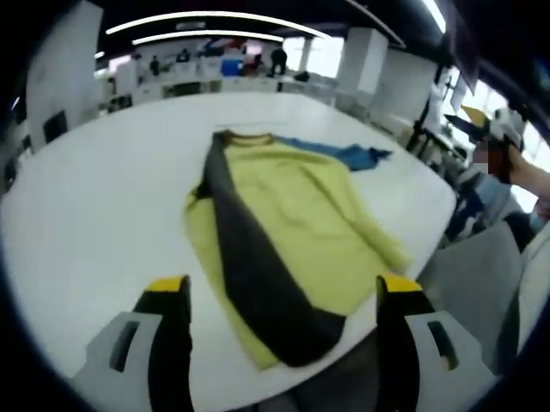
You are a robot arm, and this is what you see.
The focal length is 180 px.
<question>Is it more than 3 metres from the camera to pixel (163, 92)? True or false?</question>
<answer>False</answer>
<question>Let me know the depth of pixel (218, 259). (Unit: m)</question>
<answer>Approximately 0.190 metres</answer>
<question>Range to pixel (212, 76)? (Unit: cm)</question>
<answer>Approximately 185.7 centimetres</answer>
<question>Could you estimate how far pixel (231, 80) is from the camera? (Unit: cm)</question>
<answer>Approximately 188.8 centimetres</answer>
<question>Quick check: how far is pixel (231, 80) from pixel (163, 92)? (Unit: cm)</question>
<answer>Approximately 89.8 centimetres</answer>
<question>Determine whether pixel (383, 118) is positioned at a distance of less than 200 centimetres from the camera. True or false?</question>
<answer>False</answer>
